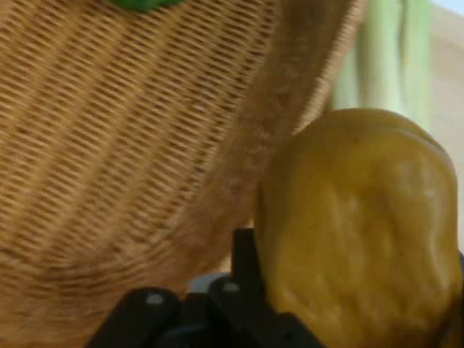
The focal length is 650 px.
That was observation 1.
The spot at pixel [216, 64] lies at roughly 0.42 m from the camera.
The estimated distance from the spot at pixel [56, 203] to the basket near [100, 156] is 0.04 m.
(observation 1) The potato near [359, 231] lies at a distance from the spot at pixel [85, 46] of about 0.32 m.
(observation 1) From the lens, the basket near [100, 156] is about 0.41 m away.
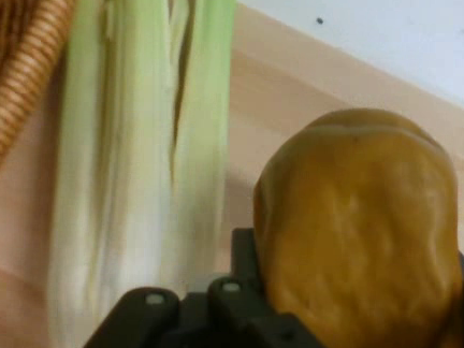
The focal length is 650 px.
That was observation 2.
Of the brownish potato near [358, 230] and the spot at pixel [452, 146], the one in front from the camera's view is the brownish potato near [358, 230].
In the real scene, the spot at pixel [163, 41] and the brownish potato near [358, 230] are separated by 0.12 m, point to point.
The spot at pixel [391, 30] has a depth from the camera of 0.28 m.
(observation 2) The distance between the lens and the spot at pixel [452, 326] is 0.14 m.
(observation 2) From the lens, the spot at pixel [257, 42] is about 0.27 m away.
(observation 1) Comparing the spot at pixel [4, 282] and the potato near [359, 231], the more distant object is the spot at pixel [4, 282].
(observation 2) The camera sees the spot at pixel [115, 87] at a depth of 0.23 m.
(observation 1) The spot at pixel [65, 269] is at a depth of 0.40 m.
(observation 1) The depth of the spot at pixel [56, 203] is 0.40 m.
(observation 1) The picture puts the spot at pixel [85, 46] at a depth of 0.42 m.
